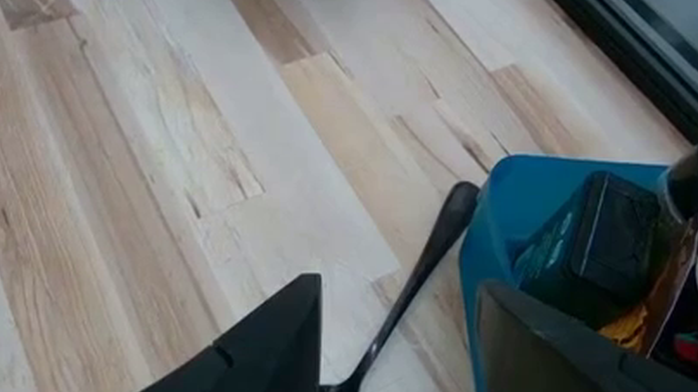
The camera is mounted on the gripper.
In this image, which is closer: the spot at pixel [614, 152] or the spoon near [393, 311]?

The spoon near [393, 311] is nearer the lens.

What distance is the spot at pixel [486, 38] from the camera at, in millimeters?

It's 396 mm away.

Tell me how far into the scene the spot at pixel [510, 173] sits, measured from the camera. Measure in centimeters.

Around 26.1 cm.

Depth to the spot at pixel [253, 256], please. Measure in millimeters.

Maybe 285 mm.

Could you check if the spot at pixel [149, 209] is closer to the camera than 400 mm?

Yes.

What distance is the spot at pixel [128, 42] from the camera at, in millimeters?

Approximately 342 mm.

